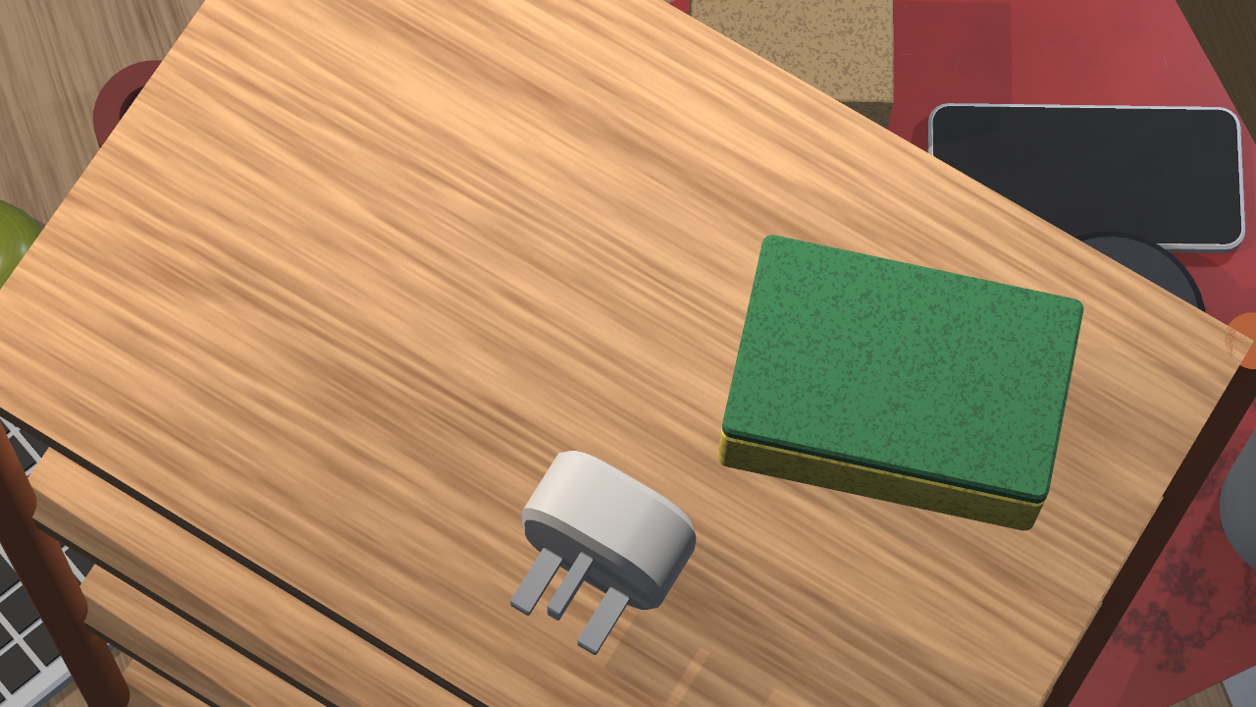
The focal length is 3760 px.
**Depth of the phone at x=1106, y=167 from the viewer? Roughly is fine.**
173 cm.

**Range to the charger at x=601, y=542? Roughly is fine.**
103 cm.

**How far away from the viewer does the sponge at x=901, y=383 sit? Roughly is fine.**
106 cm.

